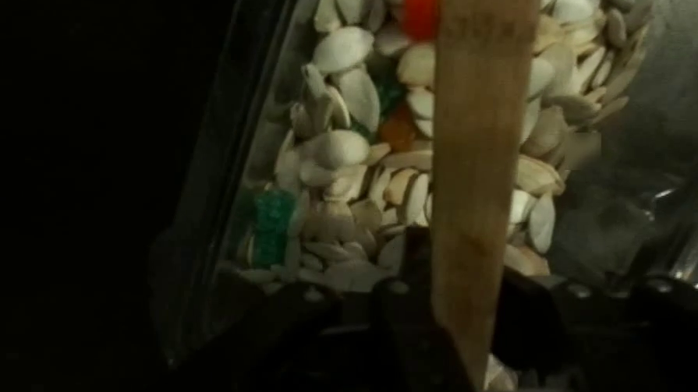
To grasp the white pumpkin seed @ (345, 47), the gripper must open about 12 mm.
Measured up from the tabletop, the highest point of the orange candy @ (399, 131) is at 30 mm.
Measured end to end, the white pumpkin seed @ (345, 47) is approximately 20 mm.
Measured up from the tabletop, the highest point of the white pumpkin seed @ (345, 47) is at 31 mm.
